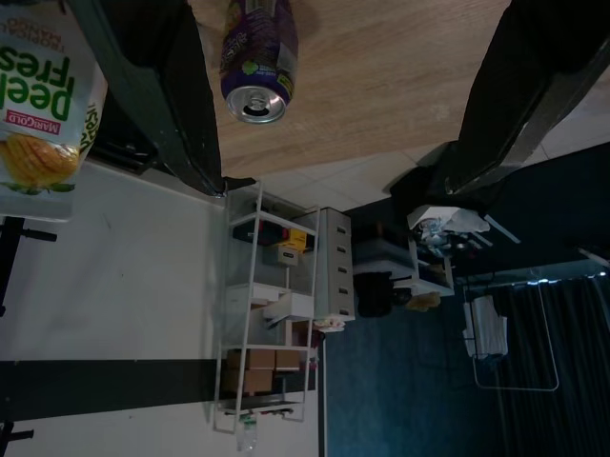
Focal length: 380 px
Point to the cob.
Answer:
The camera can't see the cob from here.
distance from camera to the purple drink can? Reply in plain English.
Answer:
In this image, the depth of the purple drink can is roughly 0.295 meters.
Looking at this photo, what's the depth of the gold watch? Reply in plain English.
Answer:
I don't see the gold watch anywhere in the frame.
